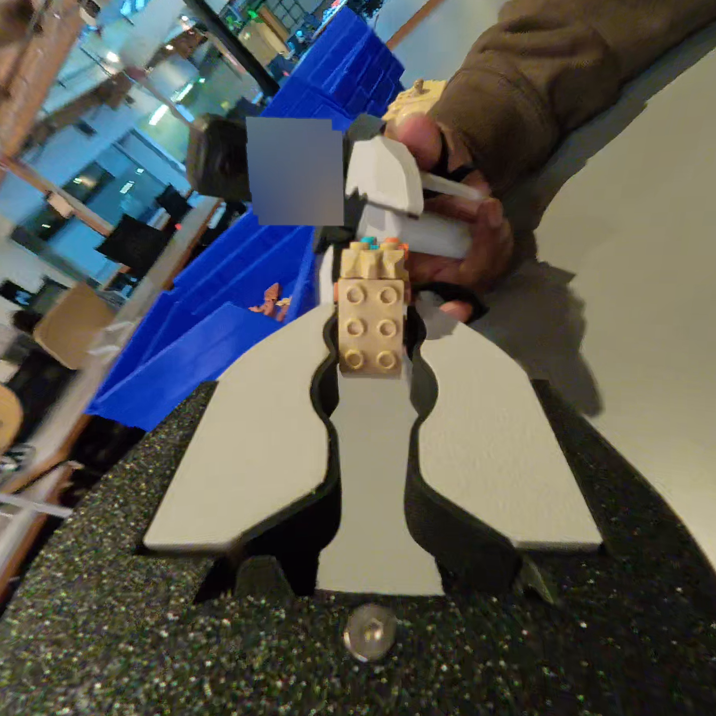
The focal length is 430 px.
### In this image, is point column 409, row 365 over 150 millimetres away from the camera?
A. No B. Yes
B

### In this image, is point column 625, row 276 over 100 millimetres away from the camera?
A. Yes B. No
A

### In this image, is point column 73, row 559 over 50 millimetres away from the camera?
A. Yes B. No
A

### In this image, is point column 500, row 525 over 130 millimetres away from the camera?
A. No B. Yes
A

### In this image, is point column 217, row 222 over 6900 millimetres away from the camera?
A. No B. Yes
A

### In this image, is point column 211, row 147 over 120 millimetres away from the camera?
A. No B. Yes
B

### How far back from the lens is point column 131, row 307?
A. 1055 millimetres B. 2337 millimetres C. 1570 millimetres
B

